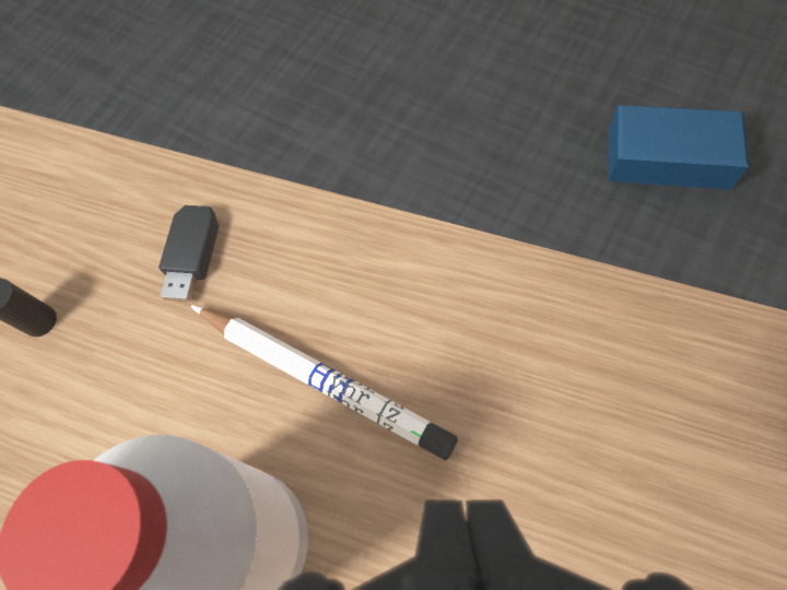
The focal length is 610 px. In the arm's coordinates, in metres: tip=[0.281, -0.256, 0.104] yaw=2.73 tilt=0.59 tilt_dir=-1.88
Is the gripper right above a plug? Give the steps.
Plug: at (187, 251)
Going straight down, the gripper lands at: (455, 546)
Offset right in the picture ≈ -0.111 m
Offset up in the picture ≈ 0.120 m
Picture right, in the arm's axes = (cos(yaw), sin(yaw)) = (cos(2.73), sin(2.73)) = (-0.916, 0.400)
Picture up, in the arm's axes = (-sin(yaw), cos(yaw)) = (-0.400, -0.916)
Move = offset right * picture right + offset up * picture up = -0.111 * (-0.916, 0.400) + 0.120 * (-0.400, -0.916) = (0.054, -0.154) m
New position = tip + move = (0.281, -0.256) + (0.054, -0.154) = (0.335, -0.410) m
Distance to move = sqrt(0.054^2 + (-0.154)^2) = 0.163 m
Lined up (within 0.02 m)? 0.163 >= 0.02, so no
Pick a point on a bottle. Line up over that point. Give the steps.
Bottle: at (153, 523)
Going straight down, the gripper lands at: (455, 546)
Offset right in the picture ≈ -0.065 m
Offset up in the picture ≈ 0.004 m
Picture right, in the arm's axes = (cos(yaw), sin(yaw)) = (cos(2.73), sin(2.73)) = (-0.916, 0.400)
Picture up, in the arm's axes = (-sin(yaw), cos(yaw)) = (-0.400, -0.916)
Move = offset right * picture right + offset up * picture up = -0.065 * (-0.916, 0.400) + 0.004 * (-0.400, -0.916) = (0.058, -0.030) m
New position = tip + move = (0.281, -0.256) + (0.058, -0.030) = (0.339, -0.286) m
Distance to move = sqrt(0.058^2 + (-0.030)^2) = 0.065 m
Lined up already (within 0.02 m)? 0.065 >= 0.02, so no
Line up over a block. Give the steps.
Block: at (677, 146)
Going straight down, the gripper lands at: (455, 546)
Offset right in the picture ≈ 0.098 m
Offset up in the picture ≈ 0.153 m
Picture right, in the arm's axes = (cos(yaw), sin(yaw)) = (cos(2.73), sin(2.73)) = (-0.916, 0.400)
Picture up, in the arm's axes = (-sin(yaw), cos(yaw)) = (-0.400, -0.916)
Move = offset right * picture right + offset up * picture up = 0.098 * (-0.916, 0.400) + 0.153 * (-0.400, -0.916) = (-0.151, -0.101) m
New position = tip + move = (0.281, -0.256) + (-0.151, -0.101) = (0.130, -0.357) m
Distance to move = sqrt((-0.151)^2 + (-0.101)^2) = 0.182 m
Lined up already (within 0.02 m)? 0.182 >= 0.02, so no
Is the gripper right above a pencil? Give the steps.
Pencil: at (335, 385)
Going straight down, the gripper lands at: (455, 546)
Offset right in the picture ≈ -0.044 m
Offset up in the picture ≈ 0.058 m
Picture right, in the arm's axes = (cos(yaw), sin(yaw)) = (cos(2.73), sin(2.73)) = (-0.916, 0.400)
Picture up, in the arm's axes = (-sin(yaw), cos(yaw)) = (-0.400, -0.916)
Move = offset right * picture right + offset up * picture up = -0.044 * (-0.916, 0.400) + 0.058 * (-0.400, -0.916) = (0.017, -0.071) m
New position = tip + move = (0.281, -0.256) + (0.017, -0.071) = (0.298, -0.327) m
Distance to move = sqrt(0.017^2 + (-0.071)^2) = 0.073 m
Lined up (within 0.02 m)? 0.073 >= 0.02, so no
